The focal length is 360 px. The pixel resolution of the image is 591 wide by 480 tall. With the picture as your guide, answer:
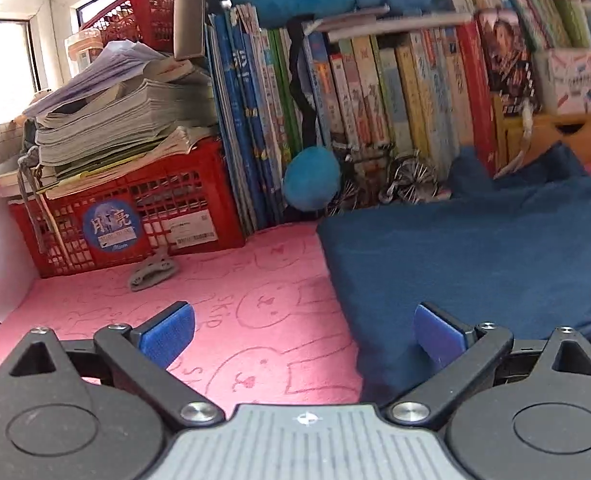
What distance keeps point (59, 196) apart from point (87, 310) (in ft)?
0.594

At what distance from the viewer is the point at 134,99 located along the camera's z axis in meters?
0.373

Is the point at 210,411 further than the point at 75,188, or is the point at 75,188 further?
the point at 75,188

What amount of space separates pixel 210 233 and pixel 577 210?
426 mm

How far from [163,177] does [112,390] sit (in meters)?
0.418

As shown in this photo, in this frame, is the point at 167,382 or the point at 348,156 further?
the point at 348,156

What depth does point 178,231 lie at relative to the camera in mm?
466

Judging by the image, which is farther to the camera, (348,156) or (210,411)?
(348,156)

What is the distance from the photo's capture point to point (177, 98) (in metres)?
0.391

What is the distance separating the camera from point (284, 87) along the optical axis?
0.411 metres

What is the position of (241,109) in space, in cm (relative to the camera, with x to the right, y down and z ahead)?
(-6.6, -15.9, 41.6)

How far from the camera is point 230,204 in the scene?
0.453 metres

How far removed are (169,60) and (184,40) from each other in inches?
1.21

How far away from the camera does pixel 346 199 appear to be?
45.1 cm

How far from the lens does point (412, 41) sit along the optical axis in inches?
15.84

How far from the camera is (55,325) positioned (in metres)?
0.343

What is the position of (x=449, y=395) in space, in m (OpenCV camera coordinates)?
(0.031, 0.033, 0.065)

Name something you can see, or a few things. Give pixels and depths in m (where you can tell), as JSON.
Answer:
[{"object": "pink blanket", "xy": [230, 293], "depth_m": 0.340}, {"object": "navy jacket", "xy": [500, 264]}]
